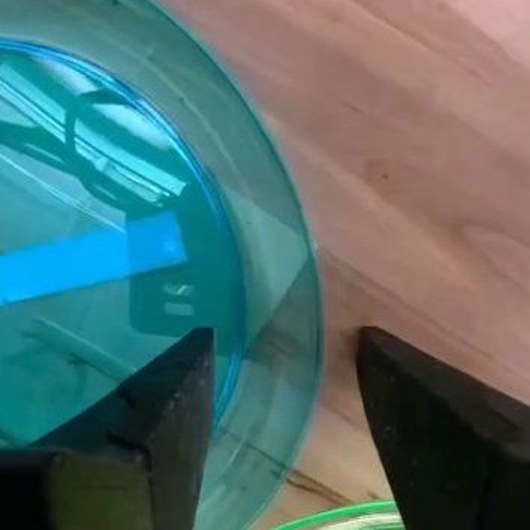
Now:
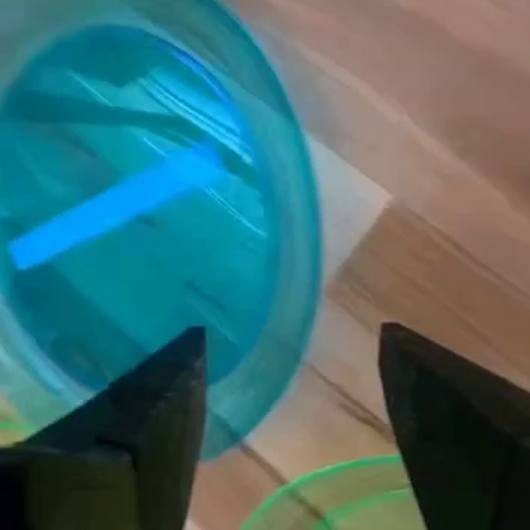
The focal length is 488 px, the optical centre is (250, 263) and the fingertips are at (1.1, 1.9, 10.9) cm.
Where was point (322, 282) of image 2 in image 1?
[241, 342]
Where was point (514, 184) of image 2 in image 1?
[440, 227]
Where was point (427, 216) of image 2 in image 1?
[352, 263]
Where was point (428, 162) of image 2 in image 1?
[353, 208]
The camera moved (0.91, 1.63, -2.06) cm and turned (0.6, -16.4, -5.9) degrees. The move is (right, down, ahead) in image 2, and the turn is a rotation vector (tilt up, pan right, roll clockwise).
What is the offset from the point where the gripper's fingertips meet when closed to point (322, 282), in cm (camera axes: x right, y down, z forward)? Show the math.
In image 1: (241, 342)
Lens distortion: small
Corrected for the turn = (241, 342) rotated by (-0.6, 16.4, 5.9) degrees = (375, 356)
Shift in y = 356 − 282 = 74 px
Pixels from centre = 356 − 263 = 93 px
Depth = (focal length × move down − pixels from centre × move ahead) ÷ shift = (488 × 1.63 − 93 × (-2.06)) ÷ 74 = (795.44 − (-191.58)) ÷ 74 = 987.02 ÷ 74 = 13.3 cm
Right of the camera = (x − centre x) × depth ÷ focal length = (322 − 250) × 13.3 ÷ 488 = 2.0 cm
Down from the camera = (y − centre y) × depth ÷ focal length = (282 − 263) × 13.3 ÷ 488 = 0.5 cm
Offset = (right, down, depth) − fingertips = (2.0, 0.5, 13.3) − (1.1, 1.9, 10.9) = (0.9, -1.4, 2.4) cm
Would the fingertips close on that exact spot? no
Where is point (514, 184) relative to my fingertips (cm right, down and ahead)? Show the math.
In image 1: (440, 227)
Lens distortion: small
Corrected for the turn = (440, 227) rotated by (-0.6, 16.4, 5.9) degrees = (630, 258)
Shift in x = 630 − 514 = 116 px
Pixels from centre = 630 − 250 = 380 px
Depth = (focal length × move right − pixels from centre × move ahead) ÷ shift = (488 × 0.91 − 380 × (-2.06)) ÷ 116 = (444.08 − (-782.8)) ÷ 116 = 1226.88 ÷ 116 = 10.6 cm
Right of the camera = (x − centre x) × depth ÷ focal length = (514 − 250) × 10.6 ÷ 488 = 5.7 cm
Down from the camera = (y − centre y) × depth ÷ focal length = (184 − 263) × 10.6 ÷ 488 = -1.7 cm
Offset = (right, down, depth) − fingertips = (5.7, -1.7, 10.6) − (1.1, 1.9, 10.9) = (4.6, -3.6, -0.3) cm
Would the fingertips close on that exact spot? no
